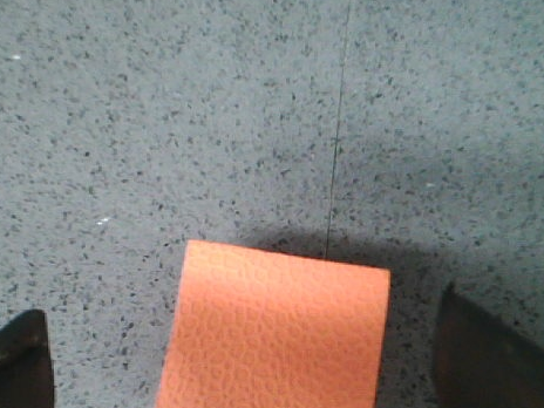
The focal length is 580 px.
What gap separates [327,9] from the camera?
0.879ft

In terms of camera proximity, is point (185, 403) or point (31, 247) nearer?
point (185, 403)

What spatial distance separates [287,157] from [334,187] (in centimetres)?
2.4

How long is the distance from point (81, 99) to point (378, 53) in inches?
5.39

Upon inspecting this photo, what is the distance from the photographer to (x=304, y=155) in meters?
0.248

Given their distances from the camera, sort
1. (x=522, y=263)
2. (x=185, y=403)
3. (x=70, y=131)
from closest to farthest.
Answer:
1. (x=185, y=403)
2. (x=522, y=263)
3. (x=70, y=131)

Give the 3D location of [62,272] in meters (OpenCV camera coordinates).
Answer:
(-0.088, 0.029, 0.239)

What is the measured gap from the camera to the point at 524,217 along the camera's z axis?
0.236 metres

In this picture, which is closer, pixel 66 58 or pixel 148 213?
pixel 148 213

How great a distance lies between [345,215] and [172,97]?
94 mm

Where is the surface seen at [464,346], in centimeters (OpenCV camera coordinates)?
(3.3, 2.5, 10.5)

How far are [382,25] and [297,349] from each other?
0.533 ft

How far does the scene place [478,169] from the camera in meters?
0.242

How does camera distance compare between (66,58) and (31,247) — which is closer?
(31,247)

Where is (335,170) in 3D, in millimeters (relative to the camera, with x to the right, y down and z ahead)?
(27, -14, 246)

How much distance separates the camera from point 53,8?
0.278 meters

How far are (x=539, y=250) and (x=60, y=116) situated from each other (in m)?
0.210

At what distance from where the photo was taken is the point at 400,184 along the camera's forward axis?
242 millimetres

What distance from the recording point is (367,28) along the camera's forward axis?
264 mm

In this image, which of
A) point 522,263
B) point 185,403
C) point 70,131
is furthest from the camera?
point 70,131

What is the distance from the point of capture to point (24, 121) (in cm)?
26.1

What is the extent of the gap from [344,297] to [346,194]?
8.0 centimetres

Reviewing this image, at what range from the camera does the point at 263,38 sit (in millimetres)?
266
